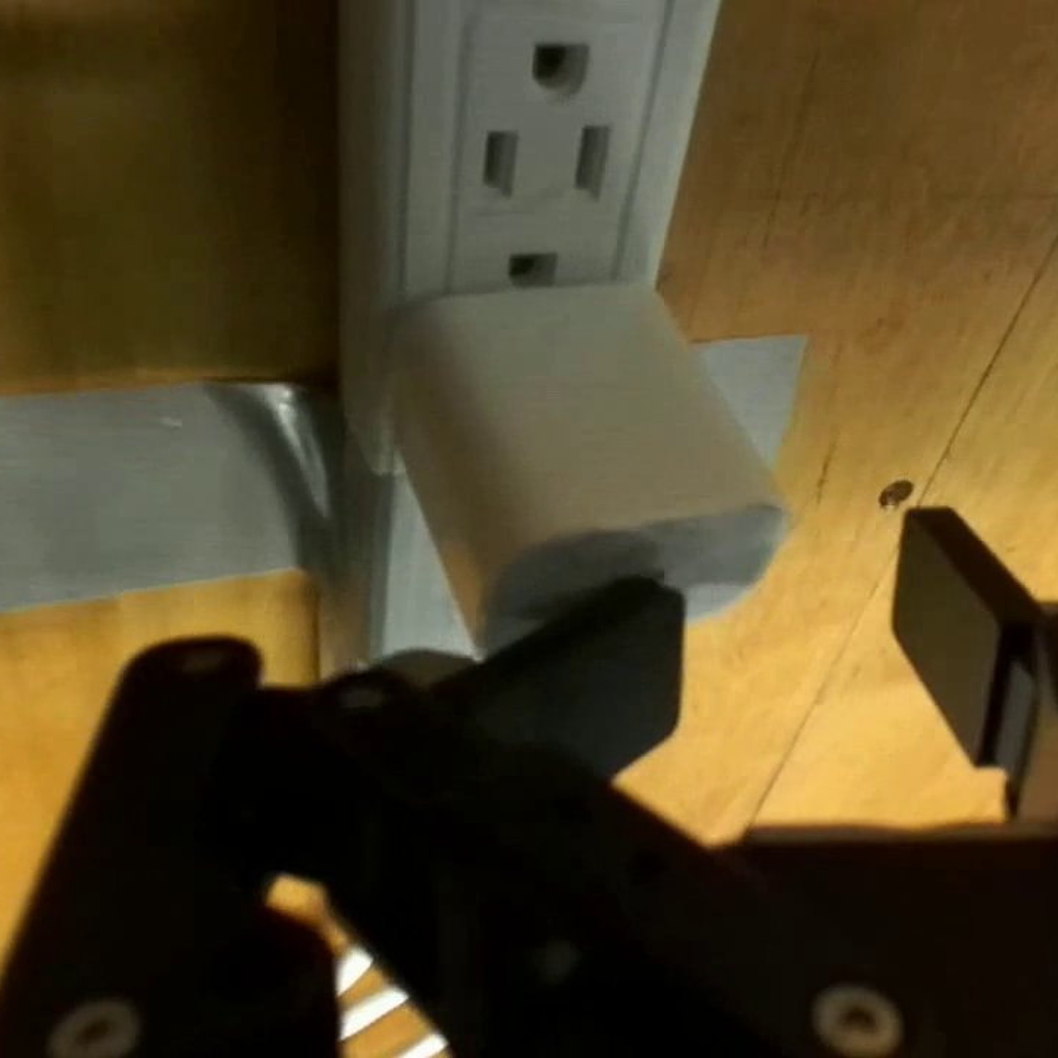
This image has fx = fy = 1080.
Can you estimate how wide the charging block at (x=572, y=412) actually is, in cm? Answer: Something like 4.5 centimeters.
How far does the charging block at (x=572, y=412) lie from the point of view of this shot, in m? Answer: The camera is 0.138 meters from the charging block at (x=572, y=412).
